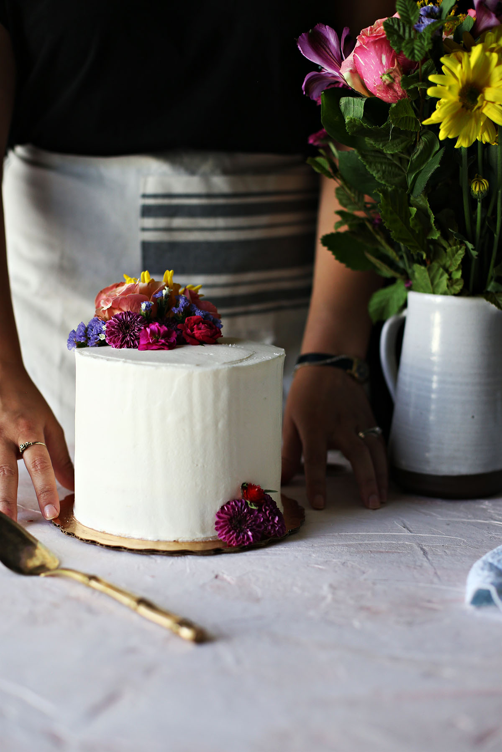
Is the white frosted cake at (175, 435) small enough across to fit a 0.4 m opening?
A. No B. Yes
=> B
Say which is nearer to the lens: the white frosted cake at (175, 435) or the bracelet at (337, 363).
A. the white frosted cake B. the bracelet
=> A
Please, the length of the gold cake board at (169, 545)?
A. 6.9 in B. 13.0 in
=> A
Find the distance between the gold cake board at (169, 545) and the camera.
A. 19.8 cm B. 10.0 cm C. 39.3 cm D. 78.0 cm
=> D
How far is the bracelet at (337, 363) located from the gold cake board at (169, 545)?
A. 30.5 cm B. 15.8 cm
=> A
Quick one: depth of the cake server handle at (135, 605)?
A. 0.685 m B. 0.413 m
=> A
